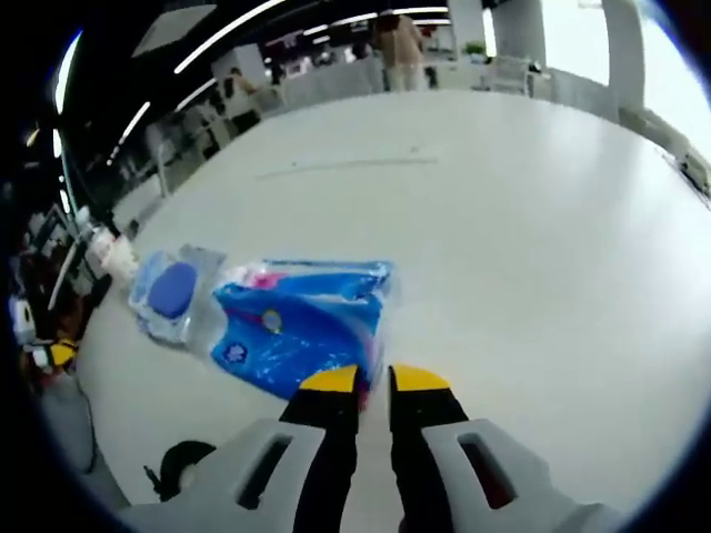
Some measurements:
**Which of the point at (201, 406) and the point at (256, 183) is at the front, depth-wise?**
the point at (201, 406)

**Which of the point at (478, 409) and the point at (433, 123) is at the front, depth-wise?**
the point at (478, 409)

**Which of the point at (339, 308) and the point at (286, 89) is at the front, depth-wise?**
the point at (339, 308)

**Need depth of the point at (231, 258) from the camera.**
236 mm

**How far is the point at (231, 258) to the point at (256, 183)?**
180 mm

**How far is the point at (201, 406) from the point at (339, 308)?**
147 mm

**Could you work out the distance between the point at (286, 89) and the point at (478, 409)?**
1202 mm

